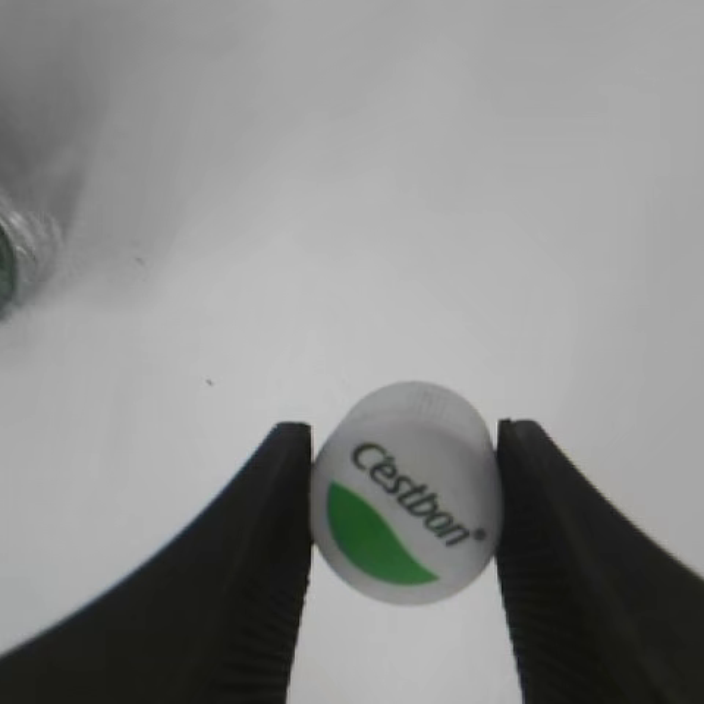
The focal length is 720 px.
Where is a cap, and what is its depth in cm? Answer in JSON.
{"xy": [407, 492], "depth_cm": 10.7}
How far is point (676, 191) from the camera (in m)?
0.269
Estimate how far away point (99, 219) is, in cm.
28.5
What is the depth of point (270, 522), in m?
0.089
